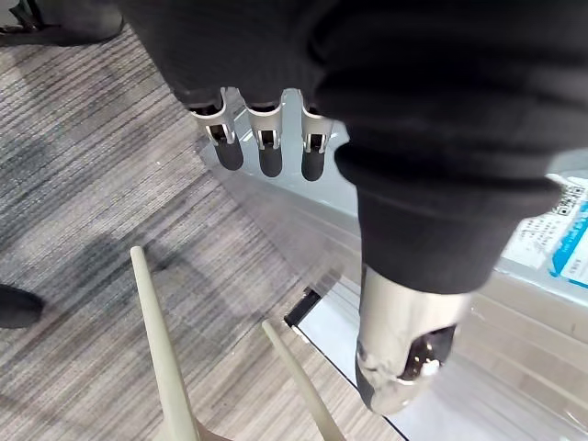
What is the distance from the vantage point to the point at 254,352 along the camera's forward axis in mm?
764

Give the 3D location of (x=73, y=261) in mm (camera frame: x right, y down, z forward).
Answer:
(-399, 57, 490)

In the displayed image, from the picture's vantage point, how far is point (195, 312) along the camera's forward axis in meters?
0.630

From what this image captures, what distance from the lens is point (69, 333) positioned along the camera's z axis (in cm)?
51.7

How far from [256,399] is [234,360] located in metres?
0.199

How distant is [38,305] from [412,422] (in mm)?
689

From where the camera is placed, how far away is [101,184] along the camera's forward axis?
47.7cm

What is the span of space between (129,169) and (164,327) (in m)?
0.294

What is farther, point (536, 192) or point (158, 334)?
point (158, 334)

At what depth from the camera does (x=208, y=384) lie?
712 millimetres

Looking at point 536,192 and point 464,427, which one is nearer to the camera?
point 536,192

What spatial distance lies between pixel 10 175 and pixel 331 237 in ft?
1.617

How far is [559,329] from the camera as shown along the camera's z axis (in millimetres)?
124

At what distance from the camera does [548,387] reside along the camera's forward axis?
16.5 centimetres

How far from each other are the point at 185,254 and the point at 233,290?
150 mm

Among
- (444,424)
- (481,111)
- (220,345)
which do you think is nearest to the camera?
(481,111)

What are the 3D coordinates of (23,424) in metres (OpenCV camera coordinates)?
(-0.533, 0.376, 0.519)

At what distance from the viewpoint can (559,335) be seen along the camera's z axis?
0.414 feet

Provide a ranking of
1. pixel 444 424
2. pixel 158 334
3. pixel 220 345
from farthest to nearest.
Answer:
pixel 220 345 > pixel 444 424 > pixel 158 334

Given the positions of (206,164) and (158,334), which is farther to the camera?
(206,164)

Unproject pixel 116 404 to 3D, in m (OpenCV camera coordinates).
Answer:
(-0.394, 0.376, 0.593)

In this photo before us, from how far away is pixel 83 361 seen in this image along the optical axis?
1.769 ft

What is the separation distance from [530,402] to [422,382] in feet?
0.597
